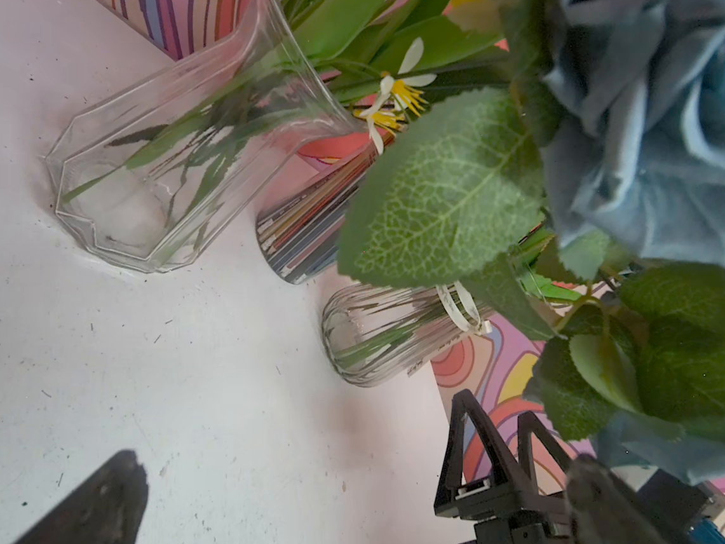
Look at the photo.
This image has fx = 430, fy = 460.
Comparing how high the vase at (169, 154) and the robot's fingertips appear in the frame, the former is higher.
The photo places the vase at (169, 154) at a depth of 24.3 centimeters.
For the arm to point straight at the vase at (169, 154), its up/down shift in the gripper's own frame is 1.6 centimeters up.
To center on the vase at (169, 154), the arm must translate left.
